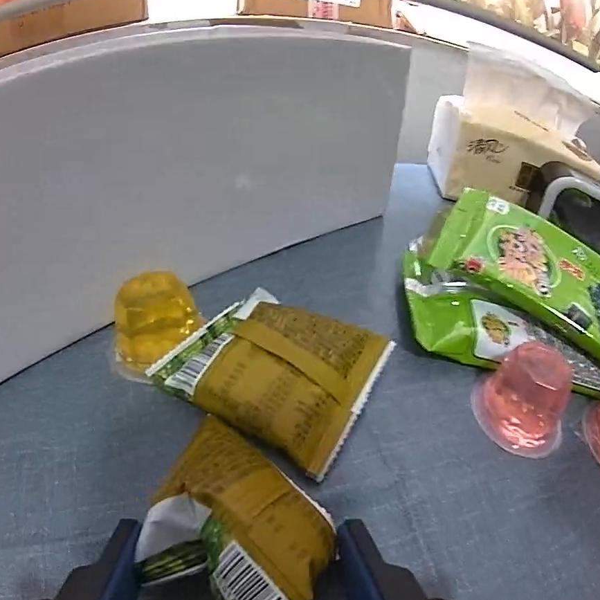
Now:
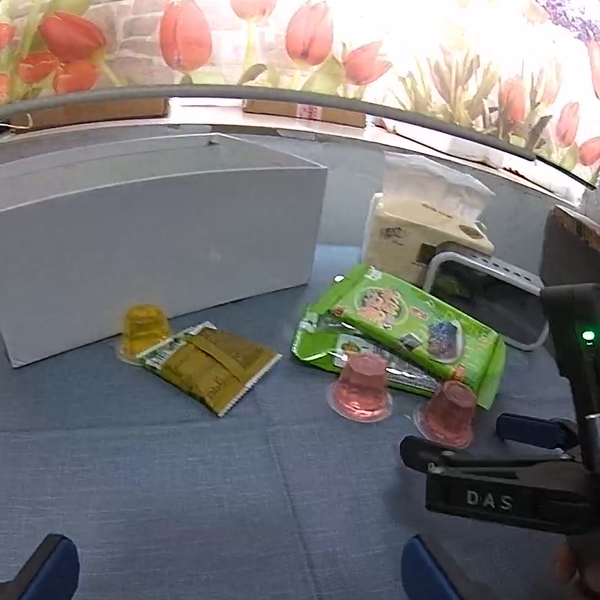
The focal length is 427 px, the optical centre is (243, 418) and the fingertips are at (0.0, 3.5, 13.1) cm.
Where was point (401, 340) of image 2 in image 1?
[568, 315]
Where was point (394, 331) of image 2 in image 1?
[555, 300]
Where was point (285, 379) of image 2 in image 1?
[406, 387]
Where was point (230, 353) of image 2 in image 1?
[316, 352]
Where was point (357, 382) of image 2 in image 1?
[538, 399]
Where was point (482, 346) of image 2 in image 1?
out of view
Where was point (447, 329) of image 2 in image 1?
out of view
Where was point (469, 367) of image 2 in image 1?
out of view
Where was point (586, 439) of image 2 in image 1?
out of view
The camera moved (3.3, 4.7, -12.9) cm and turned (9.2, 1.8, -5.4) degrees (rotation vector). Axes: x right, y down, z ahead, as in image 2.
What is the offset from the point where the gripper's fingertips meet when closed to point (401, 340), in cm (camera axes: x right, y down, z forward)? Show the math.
Match in image 1: (568, 315)
Lens distortion: too large to triangulate
Depth ≈ 28.7 cm
Right of the camera ≈ 11.3 cm
Down from the camera ≈ -5.5 cm
Offset = (right, down, depth) - fingertips = (11.3, -5.5, 28.7) - (0.0, 3.5, 13.1) = (11.3, -9.0, 15.6) cm
Between the fingers? no
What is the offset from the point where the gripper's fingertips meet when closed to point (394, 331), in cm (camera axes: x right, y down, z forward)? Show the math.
Match in image 1: (555, 300)
Lens distortion: too large to triangulate
Depth ≈ 29.3 cm
Right of the camera ≈ 11.0 cm
Down from the camera ≈ -6.3 cm
Offset = (right, down, depth) - fingertips = (11.0, -6.3, 29.3) - (0.0, 3.5, 13.1) = (11.0, -9.8, 16.2) cm
Between the fingers? no
